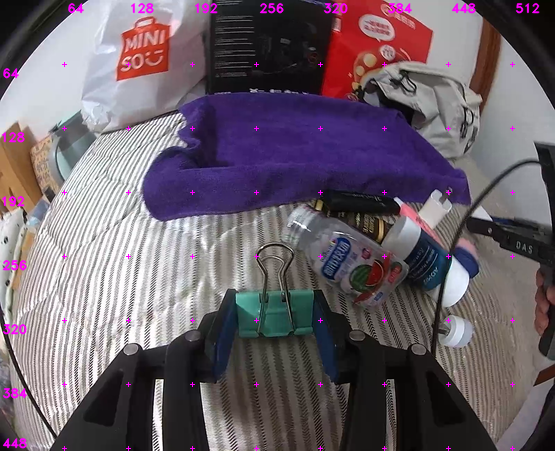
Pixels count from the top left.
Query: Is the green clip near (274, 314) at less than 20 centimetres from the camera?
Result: yes
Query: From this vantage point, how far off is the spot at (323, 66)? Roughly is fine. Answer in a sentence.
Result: The scene depth at the spot at (323, 66) is 28 centimetres.
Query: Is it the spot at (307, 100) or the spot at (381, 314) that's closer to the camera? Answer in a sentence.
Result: In the depth comparison of the spot at (307, 100) and the spot at (381, 314), the closer one is the spot at (381, 314).
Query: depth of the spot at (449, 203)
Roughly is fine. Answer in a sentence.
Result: Along the camera's viewing axis, the spot at (449, 203) is 16 centimetres out.
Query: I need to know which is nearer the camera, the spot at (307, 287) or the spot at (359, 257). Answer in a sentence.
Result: Checking the spot at (307, 287) against the spot at (359, 257), the one with less depth is the spot at (359, 257).
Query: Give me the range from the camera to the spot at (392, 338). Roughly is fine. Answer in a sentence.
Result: The scene depth at the spot at (392, 338) is 11 centimetres.
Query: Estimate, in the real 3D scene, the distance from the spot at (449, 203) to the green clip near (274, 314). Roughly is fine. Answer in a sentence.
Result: The distance from the spot at (449, 203) to the green clip near (274, 314) is 21 centimetres.
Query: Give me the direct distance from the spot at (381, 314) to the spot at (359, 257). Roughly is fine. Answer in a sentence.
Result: The Euclidean distance from the spot at (381, 314) to the spot at (359, 257) measures 5 centimetres.
